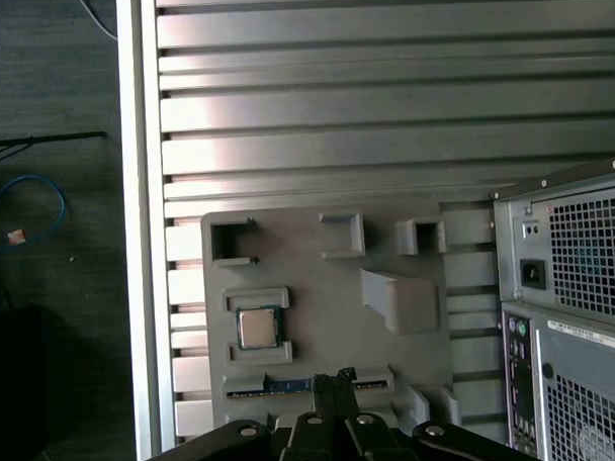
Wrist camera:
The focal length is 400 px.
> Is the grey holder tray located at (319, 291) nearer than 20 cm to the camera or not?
nope
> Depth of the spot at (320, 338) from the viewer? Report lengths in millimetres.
362
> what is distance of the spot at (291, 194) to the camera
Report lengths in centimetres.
37.5
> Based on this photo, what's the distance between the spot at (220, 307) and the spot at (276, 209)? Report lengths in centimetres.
10.2
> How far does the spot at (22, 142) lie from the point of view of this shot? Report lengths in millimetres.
1094
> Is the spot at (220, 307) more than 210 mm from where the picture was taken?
yep
